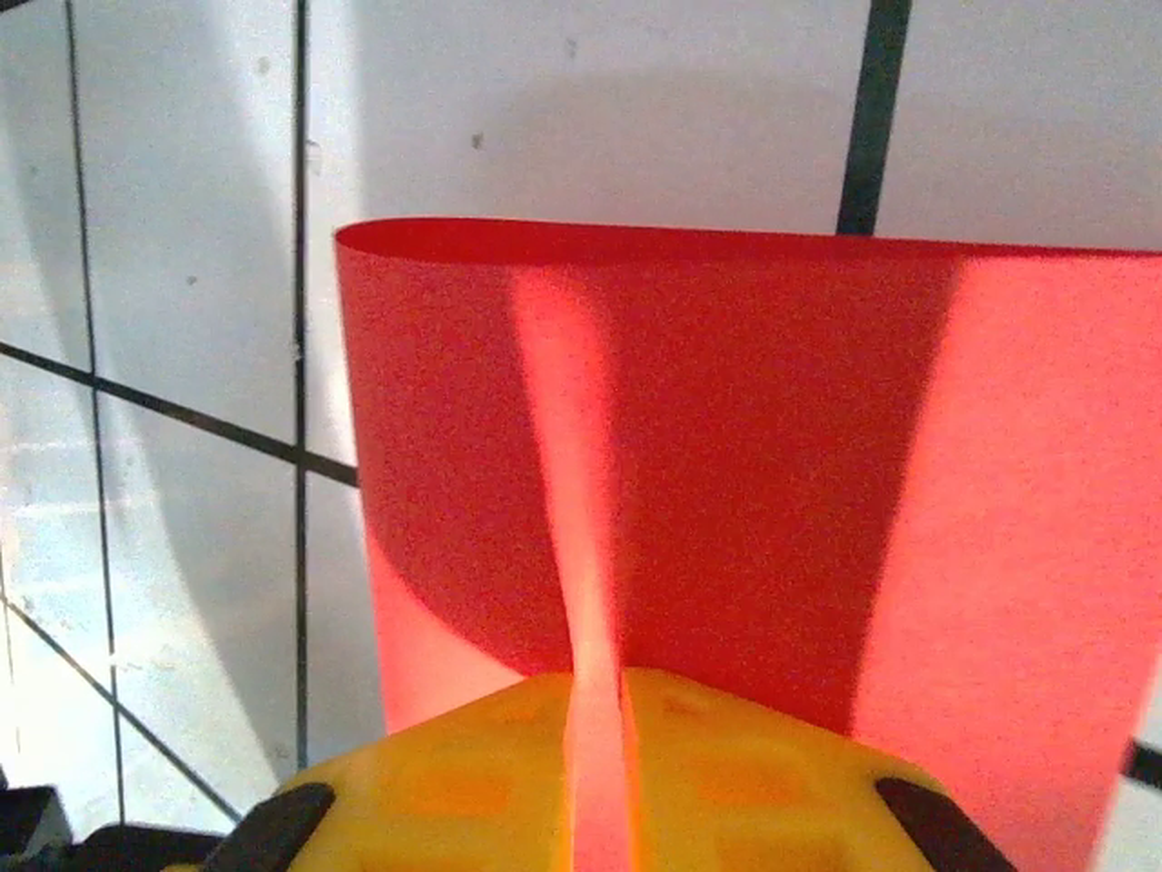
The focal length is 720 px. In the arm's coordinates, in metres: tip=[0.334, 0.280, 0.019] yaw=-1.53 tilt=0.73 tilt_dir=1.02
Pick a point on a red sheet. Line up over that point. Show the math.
Red sheet: at (728, 420)
Spot straight below the gripper: (598, 707)
Gap right in the picture ≈ 0.020 m
Gap up in the picture ≈ 0.038 m
Picture right, in the arm's axes = (cos(yaw), sin(yaw)) = (cos(-1.53), sin(-1.53)) = (0.041, -0.999)
Picture up, in the arm's axes = (-sin(yaw), cos(yaw)) = (0.999, 0.041)
Move = gap right × picture right + gap up × picture up = 0.020 × (0.041, -0.999) + 0.038 × (0.999, 0.041) = (0.039, -0.018) m
Target = tip + move = (0.334, 0.280) + (0.039, -0.018) = (0.373, 0.262) m
Length of the move = √(0.039² + (-0.018)²) = 0.043 m
Already lined up (within 0.02 m)? 0.043 ≥ 0.02, so no
